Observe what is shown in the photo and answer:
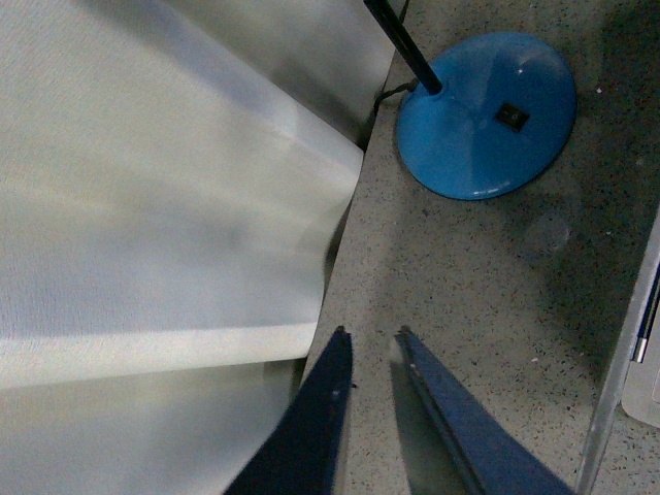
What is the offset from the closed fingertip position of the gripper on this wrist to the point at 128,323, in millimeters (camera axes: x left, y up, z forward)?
(119, -17, 123)

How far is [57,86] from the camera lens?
0.192 meters

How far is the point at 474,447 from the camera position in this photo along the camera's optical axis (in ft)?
0.210

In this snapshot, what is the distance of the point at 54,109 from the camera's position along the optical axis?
0.198 metres

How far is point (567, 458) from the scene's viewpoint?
10.44 inches

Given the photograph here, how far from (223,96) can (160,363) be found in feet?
0.546

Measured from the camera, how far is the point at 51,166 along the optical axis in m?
0.212

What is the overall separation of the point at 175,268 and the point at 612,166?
0.303m

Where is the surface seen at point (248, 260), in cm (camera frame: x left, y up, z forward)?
(6.8, -0.6, 34.3)

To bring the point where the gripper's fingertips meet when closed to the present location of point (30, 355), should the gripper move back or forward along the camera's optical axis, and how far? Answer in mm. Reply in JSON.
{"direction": "forward", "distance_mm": 84}

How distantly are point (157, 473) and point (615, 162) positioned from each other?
15.21 inches

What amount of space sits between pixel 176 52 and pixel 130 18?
0.090ft

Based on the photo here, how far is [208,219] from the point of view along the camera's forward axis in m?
0.316

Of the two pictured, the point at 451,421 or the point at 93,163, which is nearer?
the point at 451,421

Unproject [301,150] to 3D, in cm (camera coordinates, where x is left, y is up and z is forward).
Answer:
(2.2, 8.1, 32.1)

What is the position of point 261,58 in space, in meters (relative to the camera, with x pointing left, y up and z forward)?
(0.055, 0.159, 0.333)

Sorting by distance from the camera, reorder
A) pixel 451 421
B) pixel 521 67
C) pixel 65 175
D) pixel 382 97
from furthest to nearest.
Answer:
pixel 382 97 → pixel 521 67 → pixel 65 175 → pixel 451 421

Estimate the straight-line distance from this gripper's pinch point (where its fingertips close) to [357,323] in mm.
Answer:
273

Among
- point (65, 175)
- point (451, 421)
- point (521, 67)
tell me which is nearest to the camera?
point (451, 421)

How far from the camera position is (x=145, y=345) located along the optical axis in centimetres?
23.5

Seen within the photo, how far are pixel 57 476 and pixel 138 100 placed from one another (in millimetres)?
222

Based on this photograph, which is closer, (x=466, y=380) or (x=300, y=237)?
(x=466, y=380)

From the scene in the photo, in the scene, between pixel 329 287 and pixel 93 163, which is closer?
pixel 93 163

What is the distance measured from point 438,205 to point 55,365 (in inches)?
11.23

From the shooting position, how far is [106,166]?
9.37 inches

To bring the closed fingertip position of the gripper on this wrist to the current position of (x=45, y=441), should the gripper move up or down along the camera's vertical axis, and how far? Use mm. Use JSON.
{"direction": "down", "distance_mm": 85}

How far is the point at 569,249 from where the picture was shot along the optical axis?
285 millimetres
